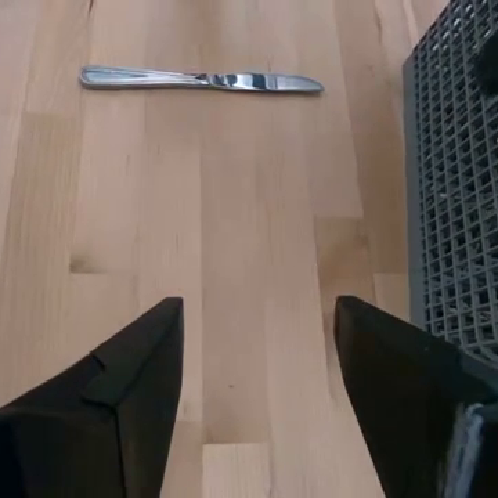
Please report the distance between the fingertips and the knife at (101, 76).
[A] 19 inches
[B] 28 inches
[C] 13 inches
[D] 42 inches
[C]
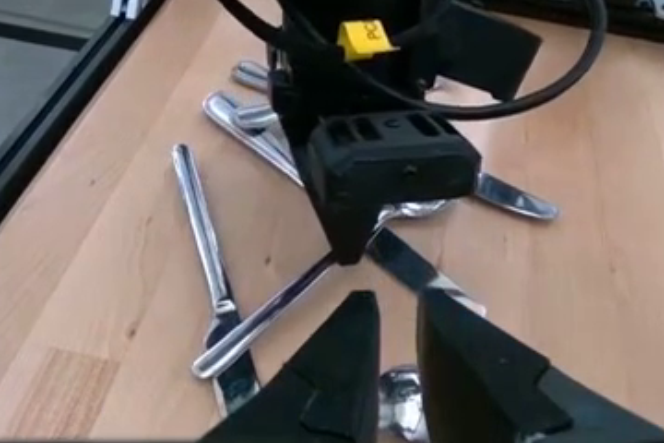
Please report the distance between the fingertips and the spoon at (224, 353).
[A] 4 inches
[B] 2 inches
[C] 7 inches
[C]
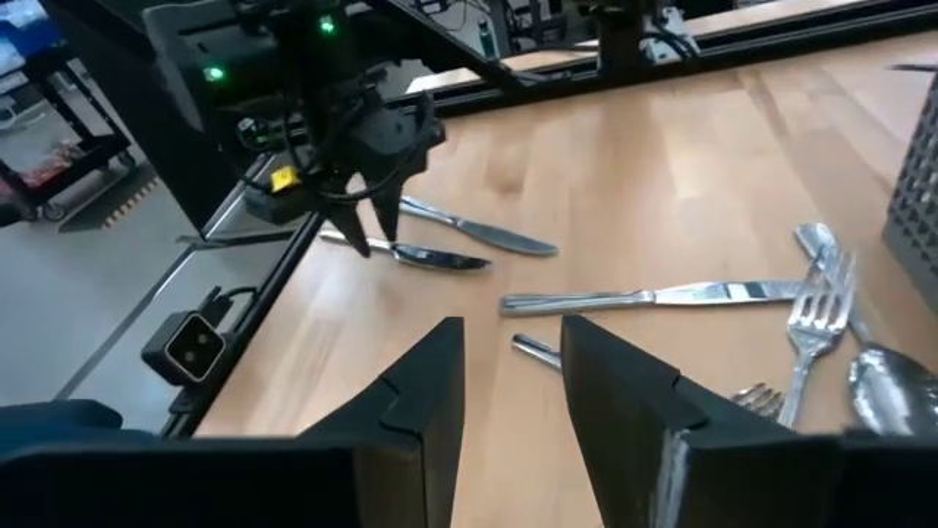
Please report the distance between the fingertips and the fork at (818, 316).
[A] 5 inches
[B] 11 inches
[B]
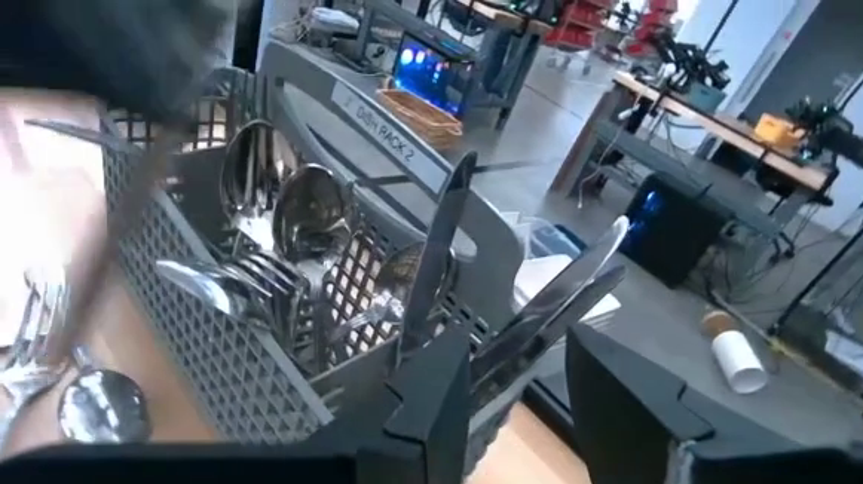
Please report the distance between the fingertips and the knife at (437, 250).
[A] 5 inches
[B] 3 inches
[A]
